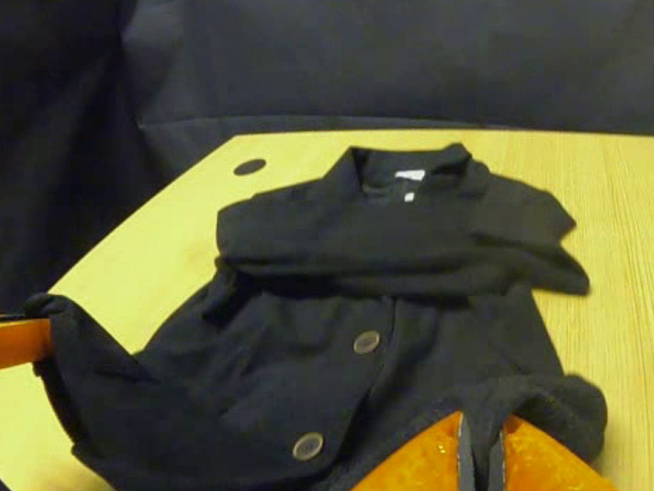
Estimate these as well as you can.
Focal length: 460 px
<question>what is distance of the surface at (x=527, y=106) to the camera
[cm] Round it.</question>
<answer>It's 71 centimetres away.</answer>
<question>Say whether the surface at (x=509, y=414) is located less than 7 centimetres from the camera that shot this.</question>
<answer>no</answer>
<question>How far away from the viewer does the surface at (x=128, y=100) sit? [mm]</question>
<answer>Somewhere near 1108 millimetres.</answer>
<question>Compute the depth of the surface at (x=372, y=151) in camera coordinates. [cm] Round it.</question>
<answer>It's roughly 60 centimetres from the lens.</answer>
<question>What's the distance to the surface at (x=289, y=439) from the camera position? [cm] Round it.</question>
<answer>It's roughly 27 centimetres from the lens.</answer>
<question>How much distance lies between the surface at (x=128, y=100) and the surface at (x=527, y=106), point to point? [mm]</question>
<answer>~980 millimetres</answer>
